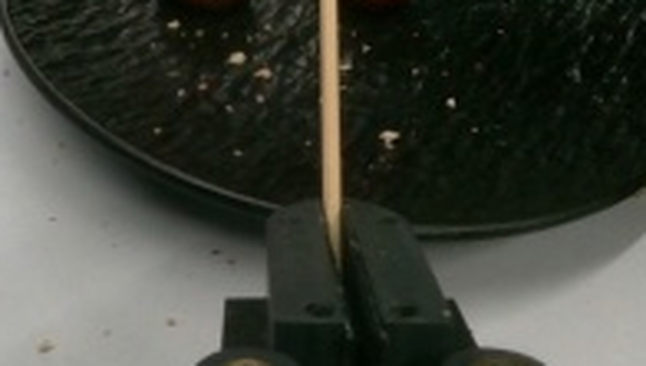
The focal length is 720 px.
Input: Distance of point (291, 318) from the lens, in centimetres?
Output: 7.7 cm
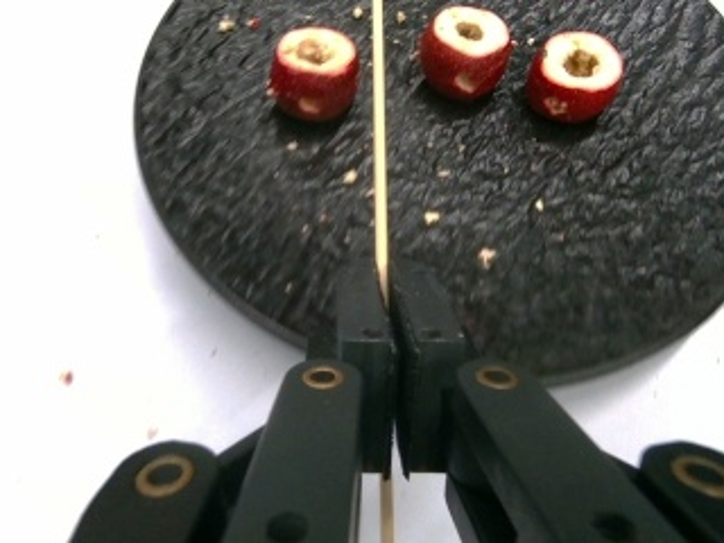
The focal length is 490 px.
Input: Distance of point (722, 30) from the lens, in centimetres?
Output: 18.1 cm
